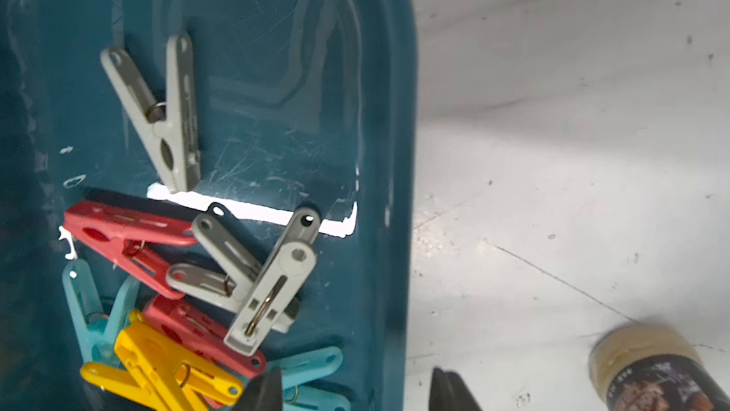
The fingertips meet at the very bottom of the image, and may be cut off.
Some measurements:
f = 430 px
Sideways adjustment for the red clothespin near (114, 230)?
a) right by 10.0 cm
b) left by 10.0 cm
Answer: b) left by 10.0 cm
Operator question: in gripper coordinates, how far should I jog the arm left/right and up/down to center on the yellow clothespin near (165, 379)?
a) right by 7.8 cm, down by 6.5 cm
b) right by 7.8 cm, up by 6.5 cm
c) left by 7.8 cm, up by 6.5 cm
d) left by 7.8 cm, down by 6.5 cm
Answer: d) left by 7.8 cm, down by 6.5 cm
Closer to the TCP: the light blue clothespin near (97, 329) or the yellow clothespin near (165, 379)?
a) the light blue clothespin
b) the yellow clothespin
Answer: b) the yellow clothespin
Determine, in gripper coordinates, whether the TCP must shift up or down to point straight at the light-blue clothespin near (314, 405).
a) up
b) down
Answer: b) down
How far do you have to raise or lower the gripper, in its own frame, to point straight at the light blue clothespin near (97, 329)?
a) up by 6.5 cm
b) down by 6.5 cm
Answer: b) down by 6.5 cm
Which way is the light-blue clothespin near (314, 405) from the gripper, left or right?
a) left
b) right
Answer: a) left
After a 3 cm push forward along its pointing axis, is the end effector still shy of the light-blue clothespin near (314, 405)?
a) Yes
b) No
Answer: a) Yes
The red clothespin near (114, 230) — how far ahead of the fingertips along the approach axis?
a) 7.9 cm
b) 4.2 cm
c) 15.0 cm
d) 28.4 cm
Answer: a) 7.9 cm
